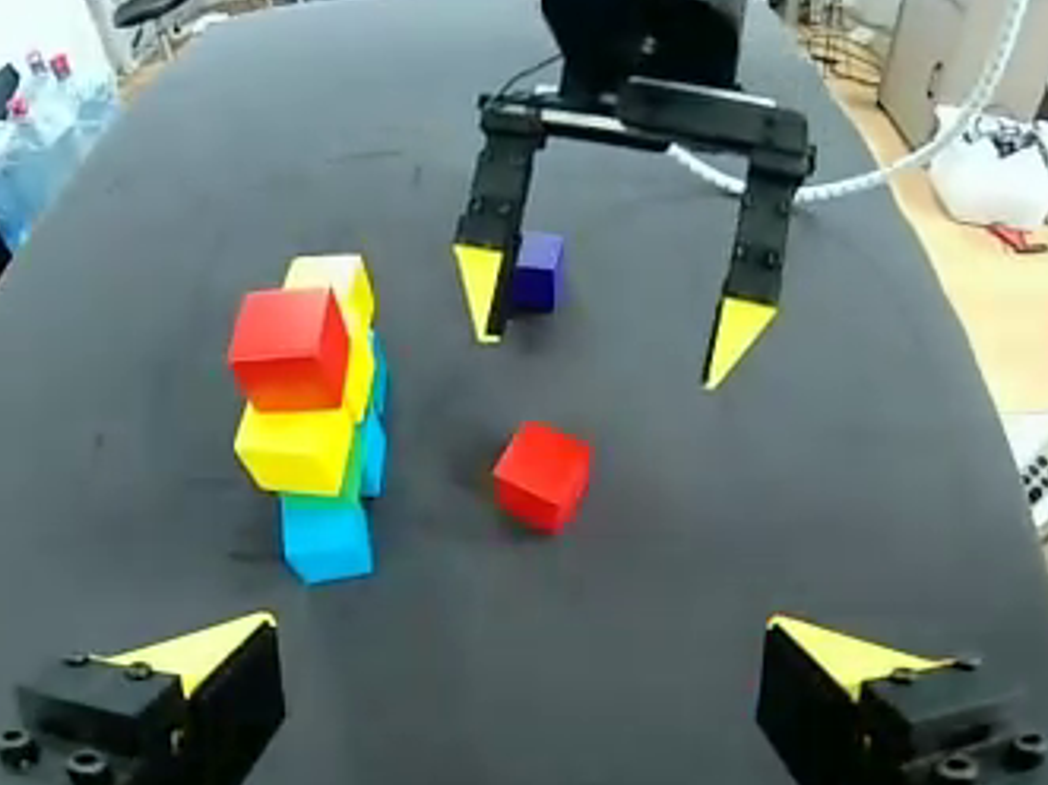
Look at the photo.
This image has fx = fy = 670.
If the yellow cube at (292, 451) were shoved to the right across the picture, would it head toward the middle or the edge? the middle
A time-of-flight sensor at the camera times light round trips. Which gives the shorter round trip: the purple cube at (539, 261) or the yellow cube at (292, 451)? the yellow cube
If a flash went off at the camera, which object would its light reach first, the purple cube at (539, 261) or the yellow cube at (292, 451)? the yellow cube
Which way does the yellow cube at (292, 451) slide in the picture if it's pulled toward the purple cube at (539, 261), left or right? right
